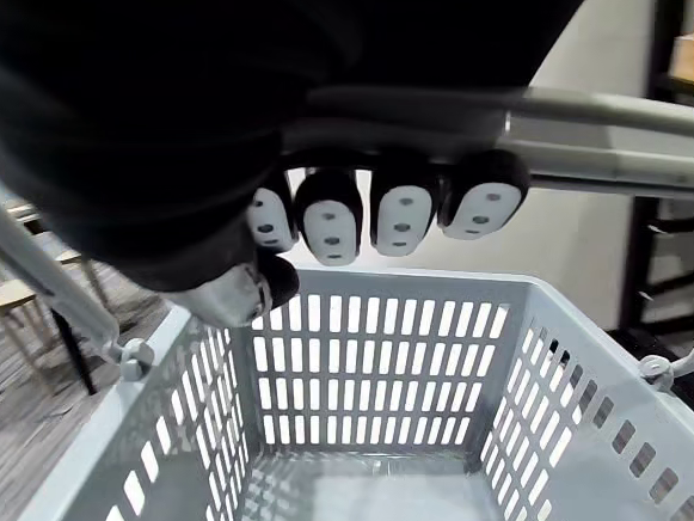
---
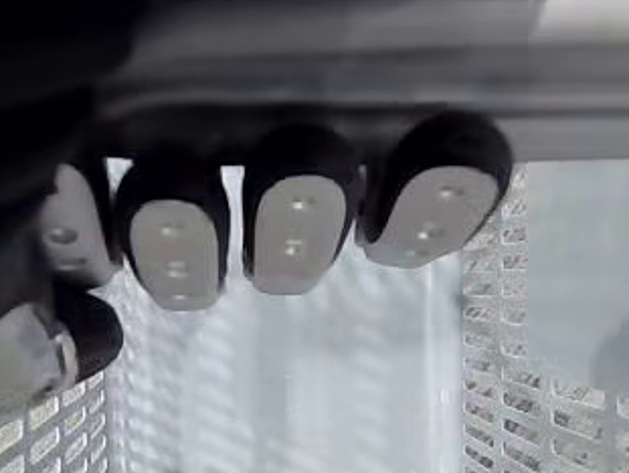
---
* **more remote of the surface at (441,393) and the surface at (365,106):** the surface at (441,393)
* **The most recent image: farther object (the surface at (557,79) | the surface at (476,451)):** the surface at (476,451)
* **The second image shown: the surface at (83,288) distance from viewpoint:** 4 in
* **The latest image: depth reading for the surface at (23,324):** 3 in
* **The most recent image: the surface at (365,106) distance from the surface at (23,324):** 2 in
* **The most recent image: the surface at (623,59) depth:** 3 in
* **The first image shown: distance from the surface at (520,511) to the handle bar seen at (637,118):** 12 in
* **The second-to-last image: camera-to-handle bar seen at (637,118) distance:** 3 in
